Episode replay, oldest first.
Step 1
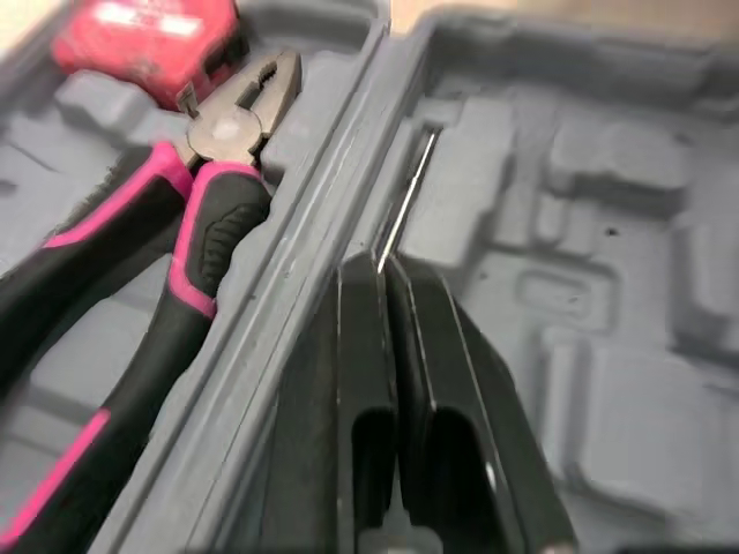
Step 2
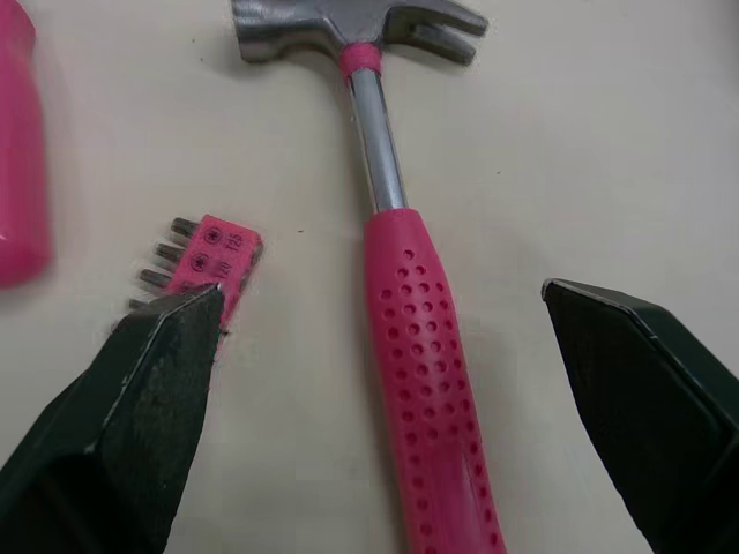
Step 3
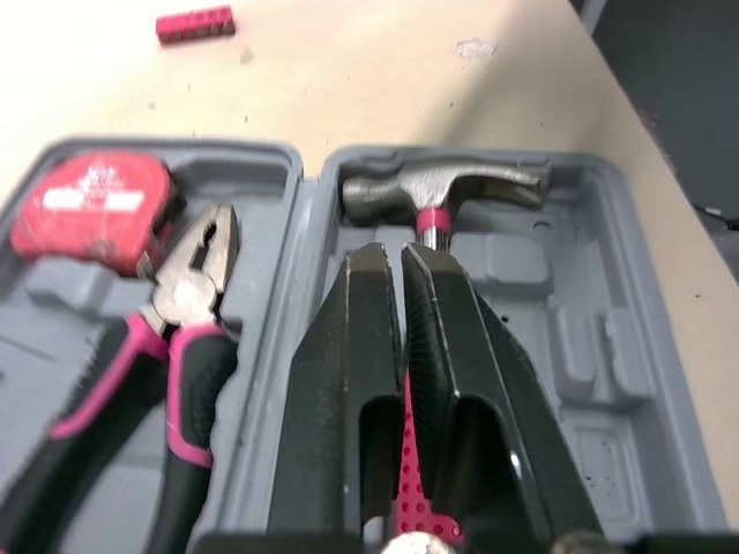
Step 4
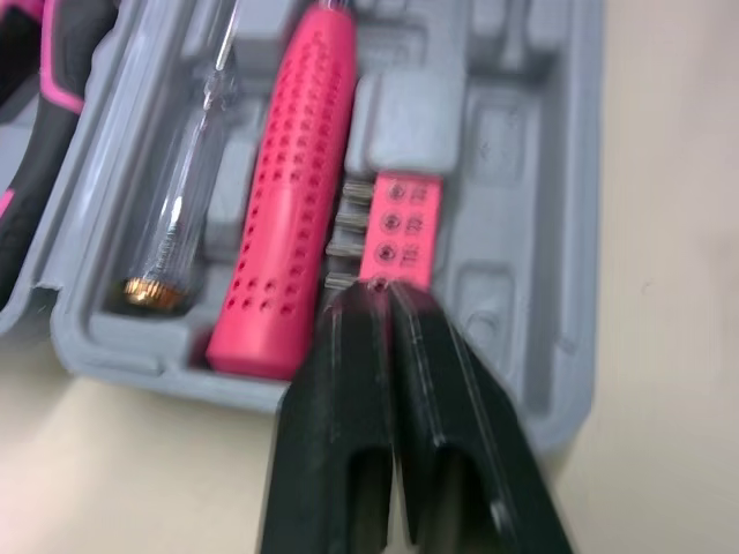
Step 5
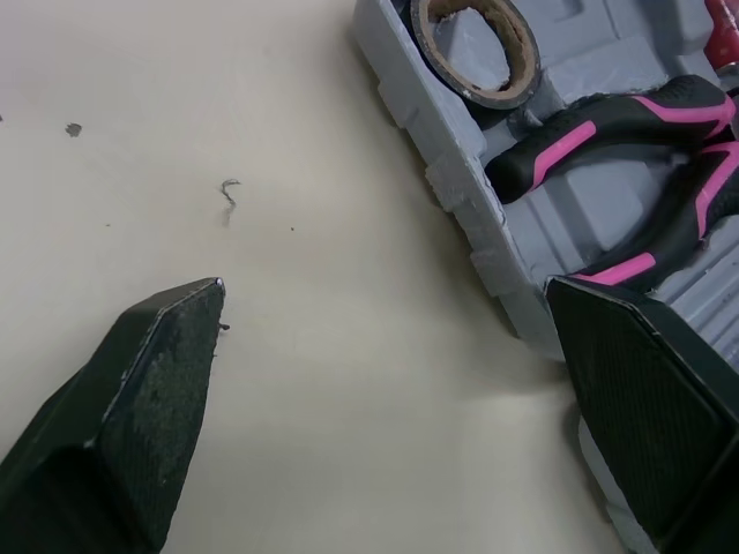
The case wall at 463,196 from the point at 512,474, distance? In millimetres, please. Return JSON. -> {"value_mm": 73}
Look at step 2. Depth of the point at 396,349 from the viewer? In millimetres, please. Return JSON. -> {"value_mm": 111}
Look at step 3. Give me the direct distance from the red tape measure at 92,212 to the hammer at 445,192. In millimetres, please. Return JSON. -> {"value_mm": 130}
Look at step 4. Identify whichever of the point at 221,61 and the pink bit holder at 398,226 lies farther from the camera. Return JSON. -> {"value": "point at 221,61"}
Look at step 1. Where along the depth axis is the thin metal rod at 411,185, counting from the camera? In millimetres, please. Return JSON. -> {"value_mm": 119}
